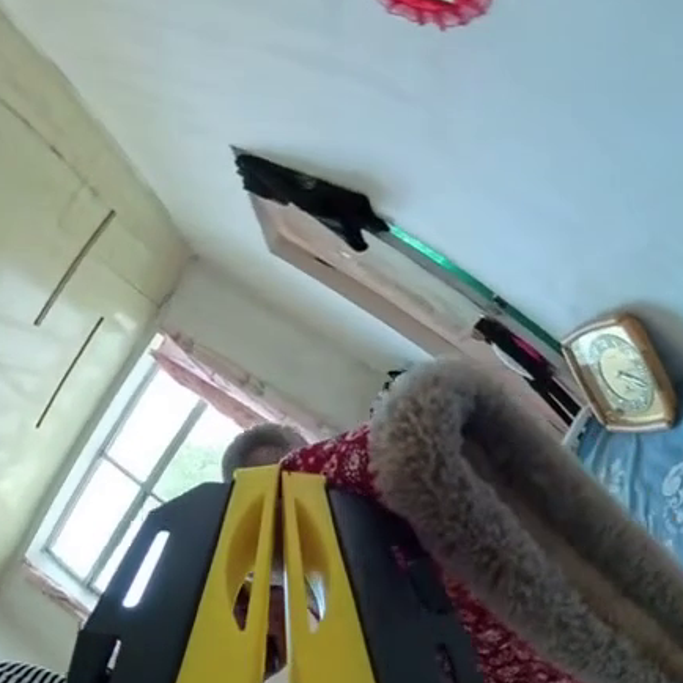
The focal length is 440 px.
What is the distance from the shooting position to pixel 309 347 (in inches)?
147.06

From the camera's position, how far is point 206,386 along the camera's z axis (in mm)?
3701

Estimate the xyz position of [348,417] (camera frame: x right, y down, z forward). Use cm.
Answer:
(6.2, 61.3, 357.0)

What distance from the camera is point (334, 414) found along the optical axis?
3.626m

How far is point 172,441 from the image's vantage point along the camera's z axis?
3821mm

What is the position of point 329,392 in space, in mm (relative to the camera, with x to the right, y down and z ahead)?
(-96, 420, 3673)

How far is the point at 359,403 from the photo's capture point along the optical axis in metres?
3.627

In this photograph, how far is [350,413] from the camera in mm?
3625

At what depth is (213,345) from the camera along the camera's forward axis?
366.3 cm

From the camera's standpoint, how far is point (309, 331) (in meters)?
3.751

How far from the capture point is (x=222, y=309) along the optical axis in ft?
12.223

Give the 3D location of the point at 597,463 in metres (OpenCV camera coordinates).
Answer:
(0.952, 0.379, 1.448)

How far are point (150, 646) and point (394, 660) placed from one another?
4.1cm
